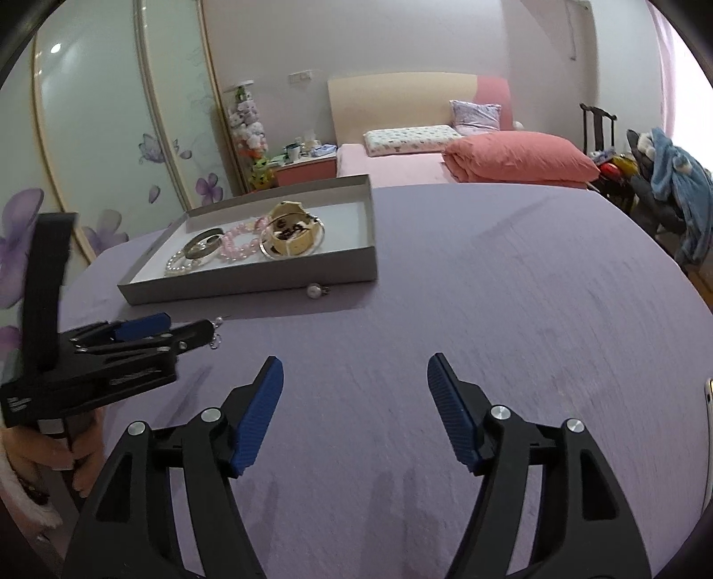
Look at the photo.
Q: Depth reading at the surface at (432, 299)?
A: ~21.2 cm
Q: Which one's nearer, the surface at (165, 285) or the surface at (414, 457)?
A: the surface at (414, 457)
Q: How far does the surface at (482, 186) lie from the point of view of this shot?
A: ~37.8 cm
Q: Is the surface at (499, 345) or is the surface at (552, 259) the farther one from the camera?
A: the surface at (552, 259)
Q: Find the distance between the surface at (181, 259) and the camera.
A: ~33.3 cm
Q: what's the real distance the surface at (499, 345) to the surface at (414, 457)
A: ~9.5 cm
